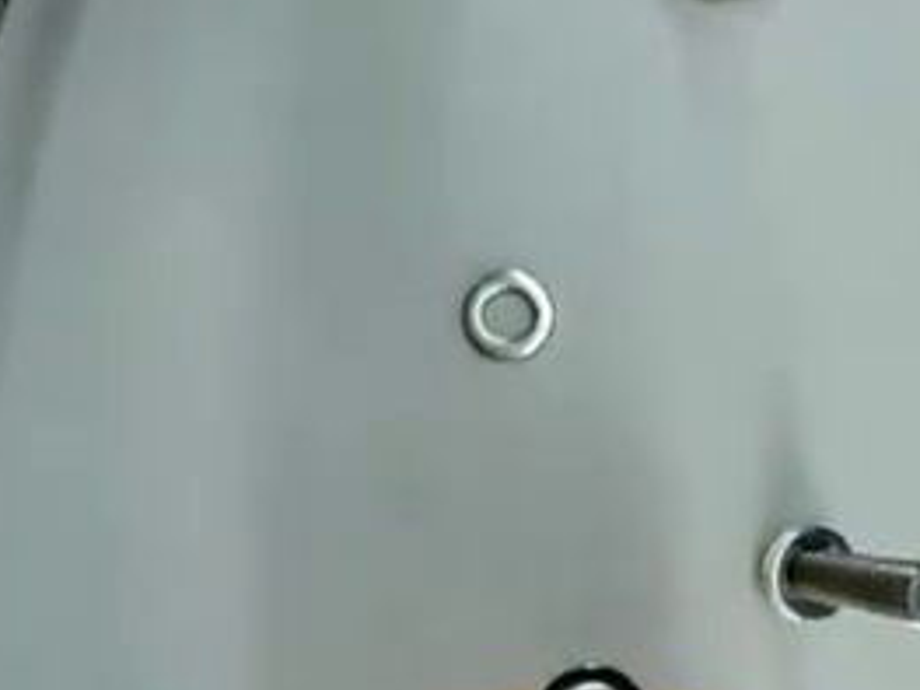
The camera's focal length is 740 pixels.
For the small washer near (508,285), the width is 0.8 in.
